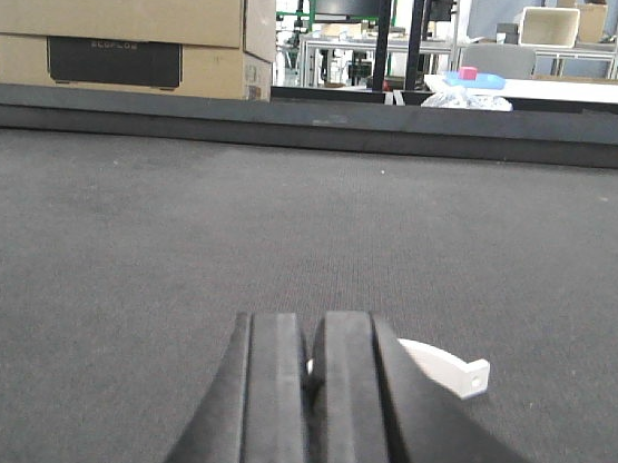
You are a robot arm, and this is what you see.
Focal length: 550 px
Along the viewing direction, how far away is pixel (455, 281)? A rough figure will do.
Close to 51 centimeters.
Tell me the distance from the viewpoint to pixel (313, 131). A rough figure will do.
Depth: 93 centimeters.
Which one is more distant from the lens: pixel (255, 344) or pixel (154, 218)?
The farther one is pixel (154, 218).
I'd like the distance from the camera to pixel (385, 191). A rough figure will do.
74 centimeters, roughly.
How far is pixel (462, 151) away from pixel (537, 363)? A rough figure will do.
Roughly 57 centimeters in a straight line.
Tell which is farther away: pixel (537, 363) or pixel (462, 151).
Pixel (462, 151) is farther.
